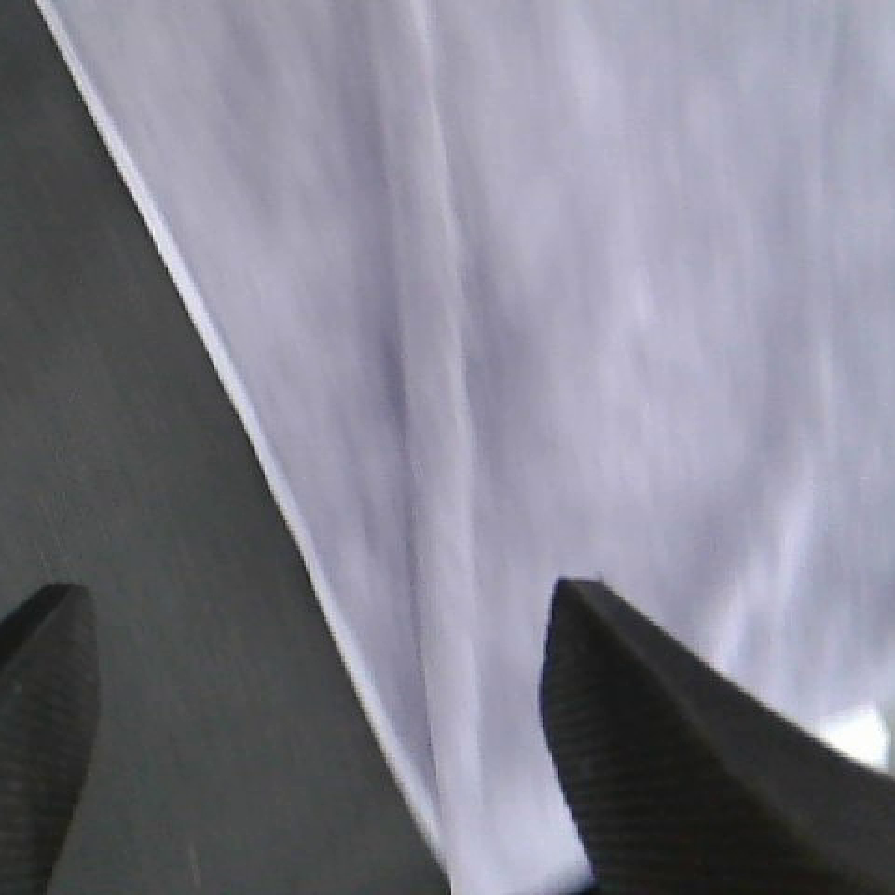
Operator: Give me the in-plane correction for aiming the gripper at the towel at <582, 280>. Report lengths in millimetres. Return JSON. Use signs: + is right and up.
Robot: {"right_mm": 89, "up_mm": 5}
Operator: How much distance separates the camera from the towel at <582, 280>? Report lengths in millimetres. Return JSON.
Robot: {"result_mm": 300}
